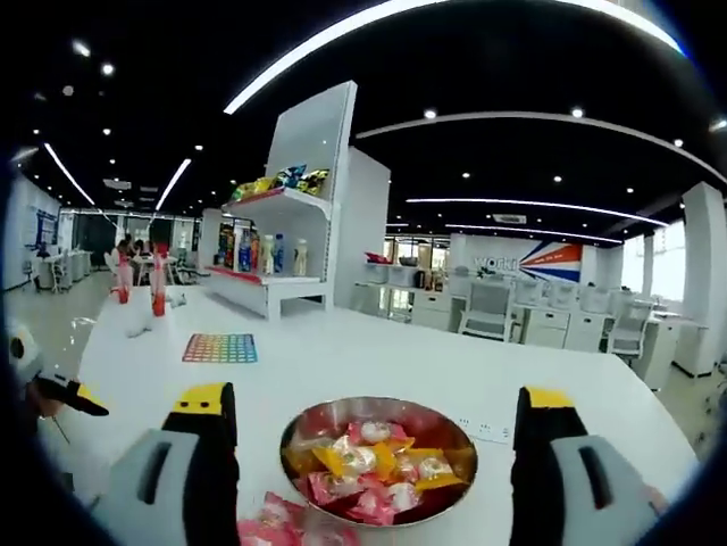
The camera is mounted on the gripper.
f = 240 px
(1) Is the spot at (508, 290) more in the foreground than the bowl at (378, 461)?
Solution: No.
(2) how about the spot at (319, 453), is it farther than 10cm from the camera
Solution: Yes.
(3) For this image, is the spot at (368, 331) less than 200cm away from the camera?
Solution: Yes.
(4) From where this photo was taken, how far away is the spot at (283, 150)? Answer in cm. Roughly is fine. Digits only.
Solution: 138
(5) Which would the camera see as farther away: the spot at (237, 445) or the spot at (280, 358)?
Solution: spot at (280, 358)
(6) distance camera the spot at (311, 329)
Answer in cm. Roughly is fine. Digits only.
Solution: 85
